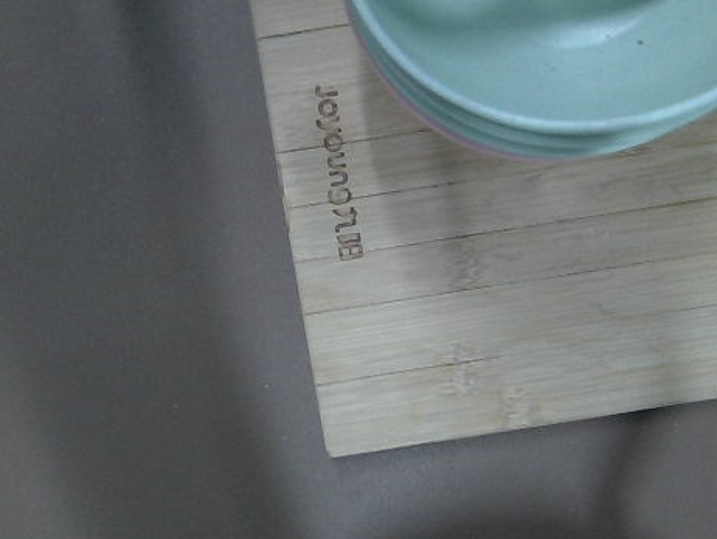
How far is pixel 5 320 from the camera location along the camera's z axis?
0.315m

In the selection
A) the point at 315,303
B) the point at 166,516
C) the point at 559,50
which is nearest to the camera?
the point at 559,50

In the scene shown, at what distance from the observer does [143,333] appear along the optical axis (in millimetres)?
317

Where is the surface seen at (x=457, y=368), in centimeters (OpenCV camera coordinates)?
(4.2, 4.2, 30.3)

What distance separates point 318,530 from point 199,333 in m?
0.107

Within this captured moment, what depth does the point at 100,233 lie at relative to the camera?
31.2 centimetres

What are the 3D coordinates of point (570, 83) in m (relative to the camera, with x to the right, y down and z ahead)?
(0.064, -0.056, 0.220)

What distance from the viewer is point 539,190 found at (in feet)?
0.968

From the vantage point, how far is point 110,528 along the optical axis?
32.6 centimetres

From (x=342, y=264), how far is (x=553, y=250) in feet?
0.287

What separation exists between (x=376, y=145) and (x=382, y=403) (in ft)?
0.354

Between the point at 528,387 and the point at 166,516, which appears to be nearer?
the point at 528,387

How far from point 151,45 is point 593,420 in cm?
25.3

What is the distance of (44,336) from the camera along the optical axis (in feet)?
1.038

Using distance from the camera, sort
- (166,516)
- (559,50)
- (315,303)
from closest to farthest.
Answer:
(559,50), (315,303), (166,516)

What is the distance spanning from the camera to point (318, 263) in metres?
0.297

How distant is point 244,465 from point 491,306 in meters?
0.132

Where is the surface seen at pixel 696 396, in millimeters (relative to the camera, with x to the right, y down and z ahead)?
(145, 55, 306)

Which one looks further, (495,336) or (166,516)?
(166,516)

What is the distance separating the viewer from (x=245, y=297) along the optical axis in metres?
0.315

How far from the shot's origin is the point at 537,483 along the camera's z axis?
0.326m

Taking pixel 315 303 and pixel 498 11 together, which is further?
pixel 315 303

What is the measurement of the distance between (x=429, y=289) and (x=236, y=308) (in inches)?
3.36
